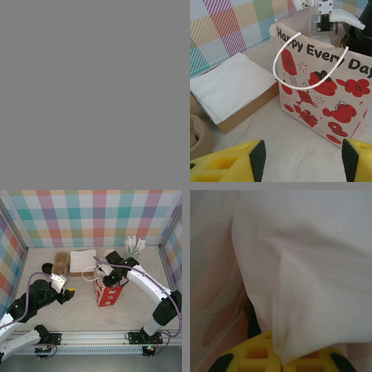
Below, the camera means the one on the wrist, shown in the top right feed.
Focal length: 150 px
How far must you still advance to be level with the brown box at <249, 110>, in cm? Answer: 30.2
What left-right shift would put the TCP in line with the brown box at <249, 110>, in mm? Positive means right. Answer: -153
